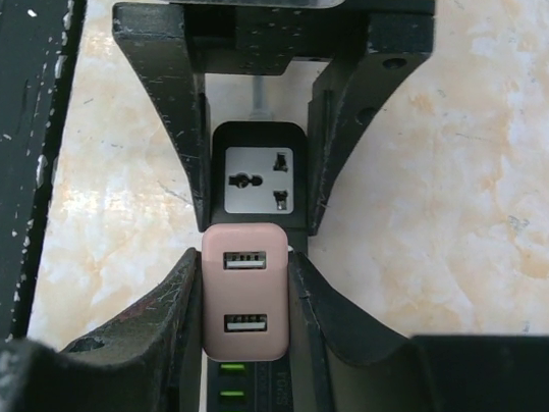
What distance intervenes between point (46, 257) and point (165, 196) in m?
0.074

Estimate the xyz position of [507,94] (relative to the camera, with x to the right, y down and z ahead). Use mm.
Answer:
(141, -67, 267)

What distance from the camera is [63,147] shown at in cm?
25.1

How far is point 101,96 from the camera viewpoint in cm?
25.6

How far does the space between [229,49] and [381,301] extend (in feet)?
0.506

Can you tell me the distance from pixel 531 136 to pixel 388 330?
9.07 inches

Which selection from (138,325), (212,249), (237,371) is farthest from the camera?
(237,371)

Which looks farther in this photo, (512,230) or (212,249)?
(512,230)

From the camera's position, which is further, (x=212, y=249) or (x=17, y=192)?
(x=17, y=192)

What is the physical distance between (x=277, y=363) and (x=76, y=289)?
11.8 cm

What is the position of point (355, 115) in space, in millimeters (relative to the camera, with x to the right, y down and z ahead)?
(31, -34, 169)

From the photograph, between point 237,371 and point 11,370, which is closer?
point 11,370

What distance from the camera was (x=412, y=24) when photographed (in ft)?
0.434

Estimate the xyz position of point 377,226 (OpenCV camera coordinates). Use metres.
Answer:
(0.058, 0.012, 0.251)

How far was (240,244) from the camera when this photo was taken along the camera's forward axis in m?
0.129

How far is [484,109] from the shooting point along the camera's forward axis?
26.5 centimetres

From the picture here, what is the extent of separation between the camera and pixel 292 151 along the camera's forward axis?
22.4 centimetres

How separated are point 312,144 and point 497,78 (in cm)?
13.8

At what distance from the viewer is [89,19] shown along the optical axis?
264 mm

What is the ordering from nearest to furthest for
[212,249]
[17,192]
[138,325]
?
[138,325]
[212,249]
[17,192]

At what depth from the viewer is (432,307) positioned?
0.805 feet

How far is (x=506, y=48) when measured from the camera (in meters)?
0.272

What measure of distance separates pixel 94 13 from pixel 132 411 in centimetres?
27.2
